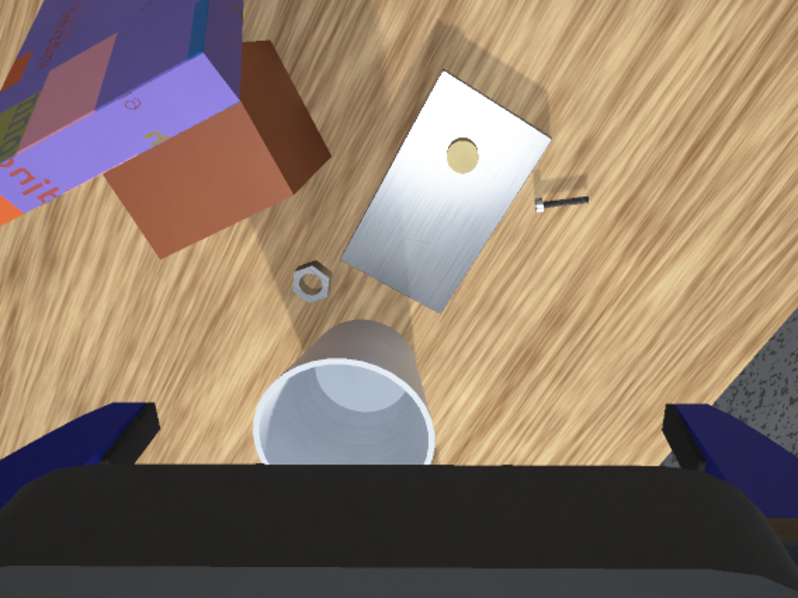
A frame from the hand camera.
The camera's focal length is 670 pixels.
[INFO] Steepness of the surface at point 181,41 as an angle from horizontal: 63°
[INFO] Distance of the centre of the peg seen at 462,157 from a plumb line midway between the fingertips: 0.9 inches
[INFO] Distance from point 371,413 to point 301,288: 3.5 inches
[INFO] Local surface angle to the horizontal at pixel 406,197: 0°
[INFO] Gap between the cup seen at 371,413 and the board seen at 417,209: 0.9 inches
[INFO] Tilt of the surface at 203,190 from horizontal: 0°
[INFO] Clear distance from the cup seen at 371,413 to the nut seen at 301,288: 0.7 inches
